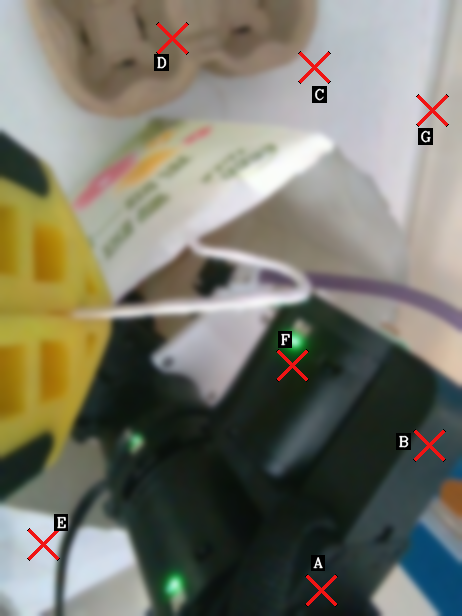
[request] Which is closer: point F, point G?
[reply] Point F
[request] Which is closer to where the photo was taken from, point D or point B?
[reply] Point B
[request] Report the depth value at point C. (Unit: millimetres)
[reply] 407 millimetres
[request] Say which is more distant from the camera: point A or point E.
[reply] Point E
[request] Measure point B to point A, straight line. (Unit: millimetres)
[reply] 49 millimetres
